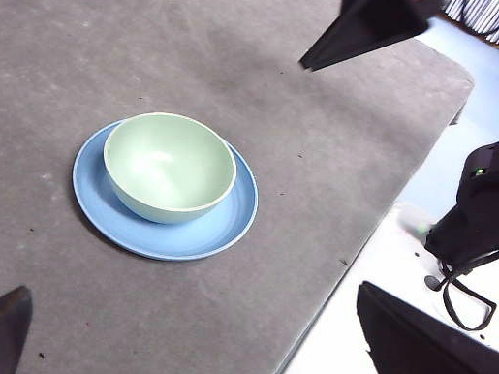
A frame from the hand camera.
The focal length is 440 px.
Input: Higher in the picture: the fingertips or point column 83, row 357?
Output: The fingertips.
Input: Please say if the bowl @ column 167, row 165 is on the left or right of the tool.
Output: Left.
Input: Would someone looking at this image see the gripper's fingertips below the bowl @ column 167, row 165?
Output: Yes.
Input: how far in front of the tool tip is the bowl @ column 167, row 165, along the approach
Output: Approximately 38.3 centimetres.
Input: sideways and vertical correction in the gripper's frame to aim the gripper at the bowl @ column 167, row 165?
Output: Left: 3.5 centimetres, then down: 8.0 centimetres.
